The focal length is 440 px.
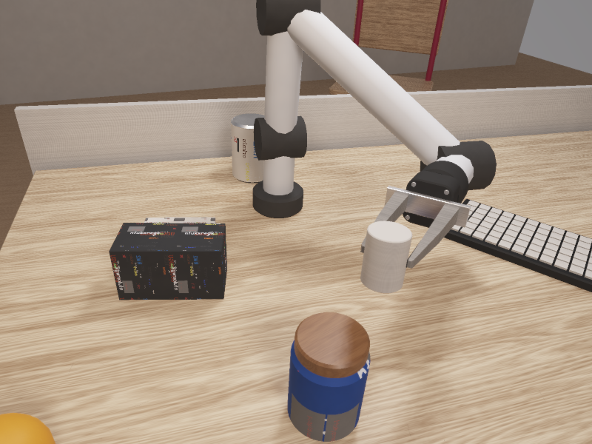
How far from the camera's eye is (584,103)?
1144 millimetres

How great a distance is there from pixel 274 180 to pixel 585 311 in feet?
1.50

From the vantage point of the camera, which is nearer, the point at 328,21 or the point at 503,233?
the point at 328,21

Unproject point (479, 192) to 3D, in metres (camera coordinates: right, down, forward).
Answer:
(0.343, -0.055, 0.831)

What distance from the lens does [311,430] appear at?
386 mm

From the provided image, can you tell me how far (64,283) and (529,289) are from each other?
0.60 m

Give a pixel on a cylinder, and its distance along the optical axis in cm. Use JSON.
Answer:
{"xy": [385, 256], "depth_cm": 35.0}

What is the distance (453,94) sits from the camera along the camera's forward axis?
3.332 ft

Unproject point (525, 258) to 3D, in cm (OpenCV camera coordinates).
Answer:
(32.5, 5.2, 63.1)

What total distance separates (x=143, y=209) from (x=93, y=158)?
0.728ft

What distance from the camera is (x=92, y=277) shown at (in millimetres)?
573

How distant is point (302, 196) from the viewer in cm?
72.5

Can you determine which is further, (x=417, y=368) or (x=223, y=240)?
(x=223, y=240)

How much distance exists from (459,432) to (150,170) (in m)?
0.68

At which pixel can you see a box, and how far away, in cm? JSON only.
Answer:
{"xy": [170, 261], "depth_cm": 51.3}

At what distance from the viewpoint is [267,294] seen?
0.56 m

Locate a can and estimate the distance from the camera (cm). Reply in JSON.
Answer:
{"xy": [245, 149], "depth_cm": 78.2}

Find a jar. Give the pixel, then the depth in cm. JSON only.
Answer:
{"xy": [328, 376], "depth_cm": 35.0}

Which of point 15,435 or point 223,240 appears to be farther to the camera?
point 223,240

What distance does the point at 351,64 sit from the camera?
1.809ft

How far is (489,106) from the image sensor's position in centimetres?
106.2
